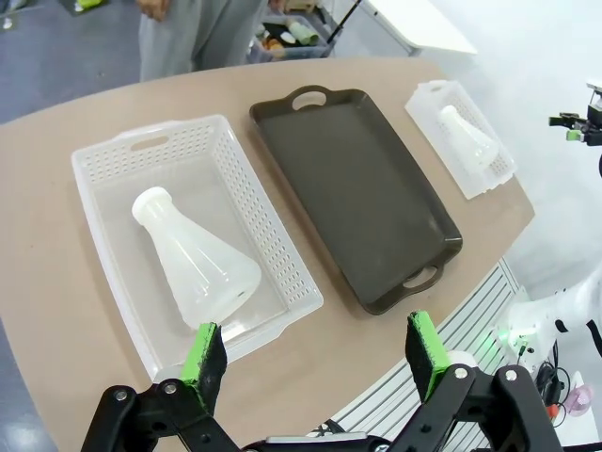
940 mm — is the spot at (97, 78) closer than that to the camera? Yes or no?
no
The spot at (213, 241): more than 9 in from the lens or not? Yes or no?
yes
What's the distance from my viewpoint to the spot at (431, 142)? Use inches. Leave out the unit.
28.6
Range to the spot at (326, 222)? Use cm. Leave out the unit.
53.0
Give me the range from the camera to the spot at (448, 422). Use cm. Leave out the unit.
7.2
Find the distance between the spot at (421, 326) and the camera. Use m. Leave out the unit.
0.121
